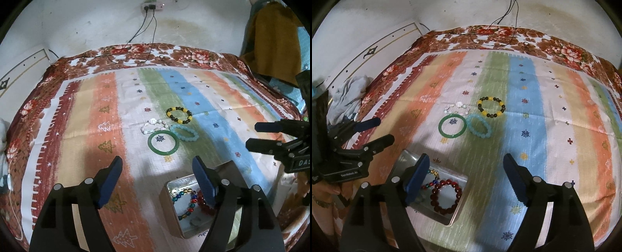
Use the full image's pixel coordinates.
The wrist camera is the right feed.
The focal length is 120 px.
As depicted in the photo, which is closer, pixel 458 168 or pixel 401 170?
pixel 401 170

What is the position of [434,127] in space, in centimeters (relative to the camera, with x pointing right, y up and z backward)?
(-8.9, -0.6, -31.8)

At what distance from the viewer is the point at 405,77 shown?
0.522 m

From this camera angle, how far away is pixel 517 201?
185mm

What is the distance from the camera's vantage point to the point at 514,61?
471mm

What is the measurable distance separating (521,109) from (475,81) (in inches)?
7.77

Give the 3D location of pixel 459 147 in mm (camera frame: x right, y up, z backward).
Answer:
(-17, -53, -277)

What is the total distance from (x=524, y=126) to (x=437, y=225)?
1.022 ft

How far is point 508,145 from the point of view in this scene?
10.32 inches

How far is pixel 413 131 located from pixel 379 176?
17.0 cm

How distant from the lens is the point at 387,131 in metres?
0.328

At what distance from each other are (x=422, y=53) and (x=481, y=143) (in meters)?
0.757

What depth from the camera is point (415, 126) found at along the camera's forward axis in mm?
328

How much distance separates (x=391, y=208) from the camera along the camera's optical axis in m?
0.045

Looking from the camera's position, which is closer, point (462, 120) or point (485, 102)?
point (462, 120)

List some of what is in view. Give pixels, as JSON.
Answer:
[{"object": "white bead bracelet", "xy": [456, 109]}, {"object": "yellow-and-black bead bracelet", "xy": [490, 107]}, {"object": "light blue bead bracelet", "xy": [479, 126]}, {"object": "metal tin", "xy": [461, 201]}, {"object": "dark red bead bracelet", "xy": [446, 196]}, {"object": "green bangle", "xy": [452, 126]}]

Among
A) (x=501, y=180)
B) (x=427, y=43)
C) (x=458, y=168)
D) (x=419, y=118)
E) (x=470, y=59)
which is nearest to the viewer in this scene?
(x=501, y=180)

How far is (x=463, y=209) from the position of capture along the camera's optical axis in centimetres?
19.4
